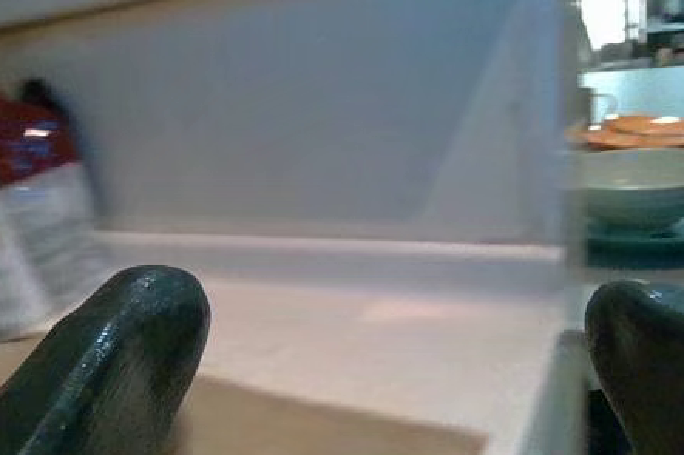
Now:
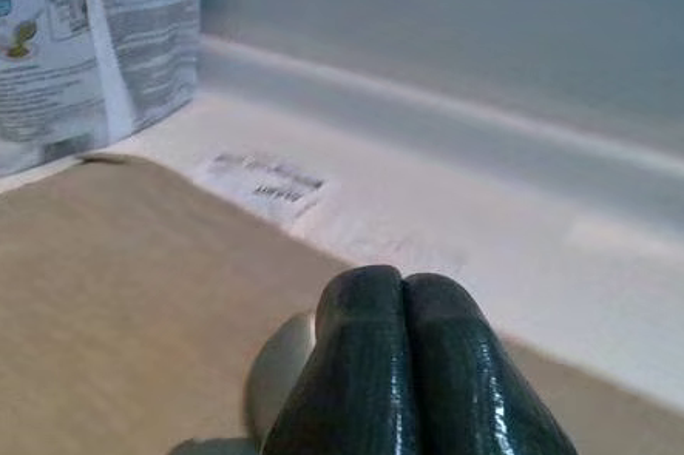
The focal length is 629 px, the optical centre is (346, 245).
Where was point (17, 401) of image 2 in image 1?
out of view
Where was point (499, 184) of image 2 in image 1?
[317, 292]
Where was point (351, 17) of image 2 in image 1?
[193, 197]
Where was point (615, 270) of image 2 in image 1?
[387, 335]
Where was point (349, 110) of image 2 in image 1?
[209, 263]
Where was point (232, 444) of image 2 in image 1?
out of view
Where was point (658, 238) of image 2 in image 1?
[428, 304]
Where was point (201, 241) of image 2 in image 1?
hidden
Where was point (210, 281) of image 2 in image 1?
hidden
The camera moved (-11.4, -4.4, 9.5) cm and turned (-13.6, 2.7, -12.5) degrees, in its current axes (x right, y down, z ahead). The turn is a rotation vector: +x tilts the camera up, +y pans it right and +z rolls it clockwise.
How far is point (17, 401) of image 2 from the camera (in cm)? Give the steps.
Match in image 1: out of view, so can't triangulate
Estimated depth ≈ 18.6 cm
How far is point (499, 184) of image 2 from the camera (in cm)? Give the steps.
Match in image 1: (317, 292)
Lens distortion: small
Corrected for the turn = (317, 292) rotated by (13.6, -2.7, 12.5) degrees = (294, 132)
Disparity in x = 294 − 499 = -205 px
Pixels from centre = 294 − 346 = -52 px
Depth = (focal length × move right − pixels from centre × move ahead) / disparity = (629 × (-11.4) − (-52) × 9.5) / (-205) = (-7170.6 − (-494)) / (-205) = -6676.6 / (-205) = 32.6 cm
